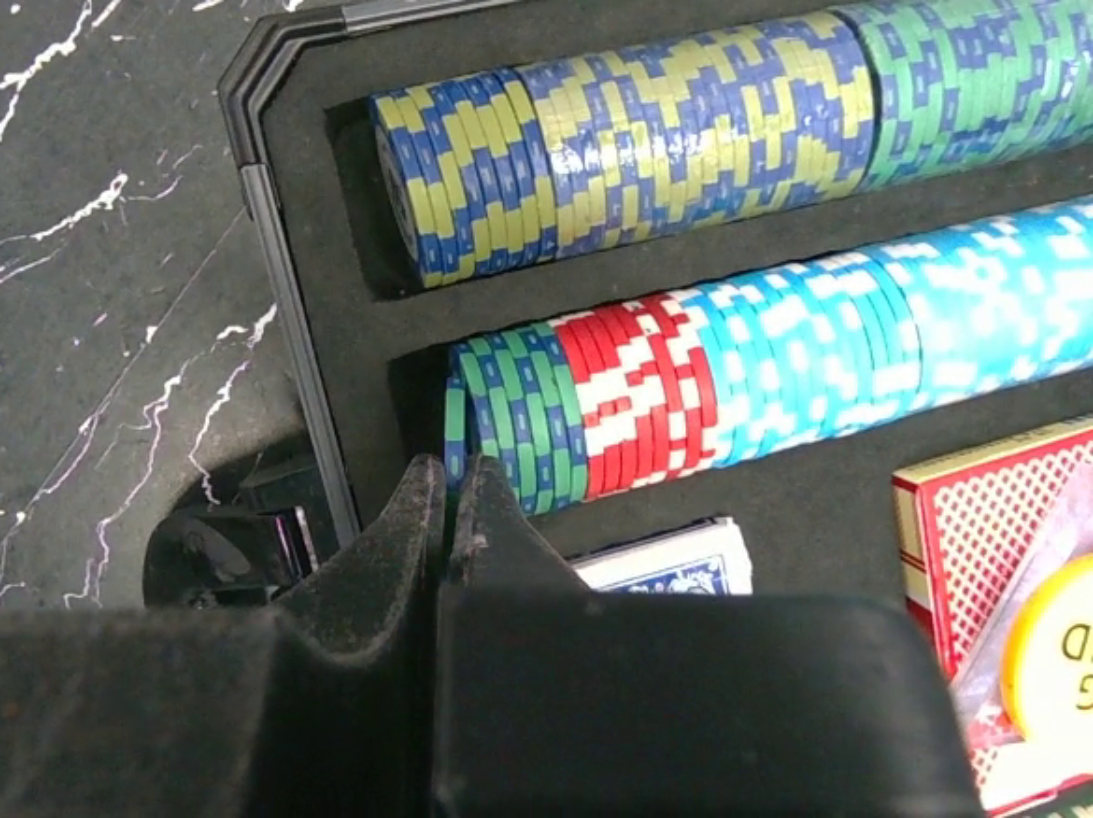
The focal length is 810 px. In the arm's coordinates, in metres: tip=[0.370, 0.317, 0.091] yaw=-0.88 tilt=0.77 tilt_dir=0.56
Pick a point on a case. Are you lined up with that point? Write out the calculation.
Case: at (369, 327)
Spot straight below the gripper: (433, 413)
Error right in the picture ≈ -0.016 m
Error up in the picture ≈ 0.026 m
Picture right, in the arm's axes = (cos(yaw), sin(yaw)) = (cos(-0.88), sin(-0.88)) = (0.637, -0.771)
Picture up, in the arm's axes = (-sin(yaw), cos(yaw)) = (0.771, 0.637)
Move = error right × picture right + error up × picture up = -0.016 × (0.637, -0.771) + 0.026 × (0.771, 0.637) = (0.010, 0.029) m
Target = tip + move = (0.370, 0.317) + (0.010, 0.029) = (0.380, 0.346) m
Distance to move = √(0.010² + 0.029²) = 0.031 m
Lined up (within 0.02 m)? 0.031 ≥ 0.02, so no
